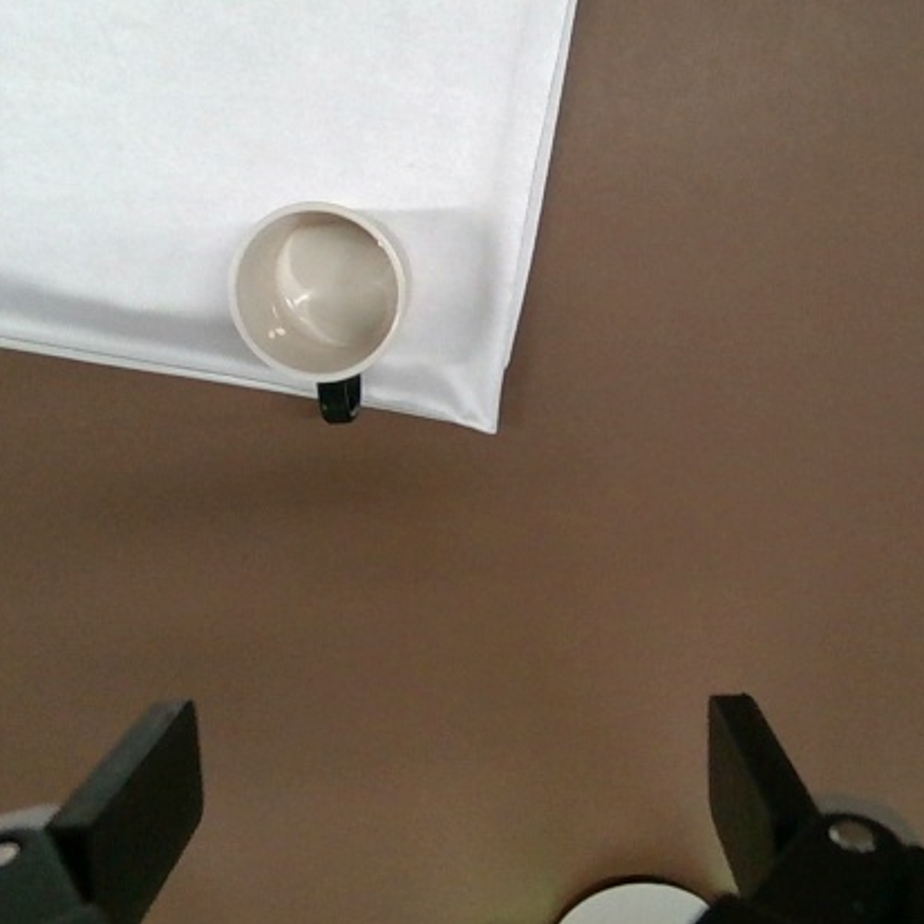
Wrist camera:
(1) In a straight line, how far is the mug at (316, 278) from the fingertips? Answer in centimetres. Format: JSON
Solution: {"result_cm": 41.1}
